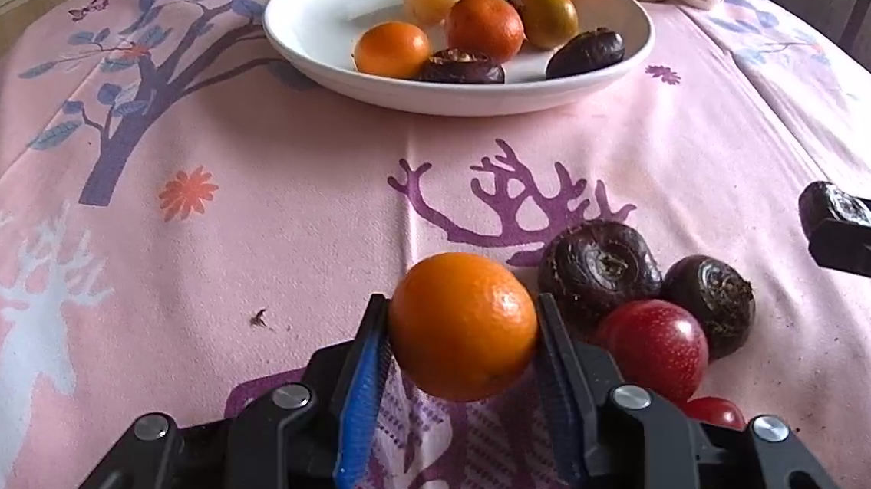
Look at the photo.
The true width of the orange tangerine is 34 mm.
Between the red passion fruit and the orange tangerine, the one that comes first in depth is the orange tangerine.
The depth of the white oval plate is 314 mm.
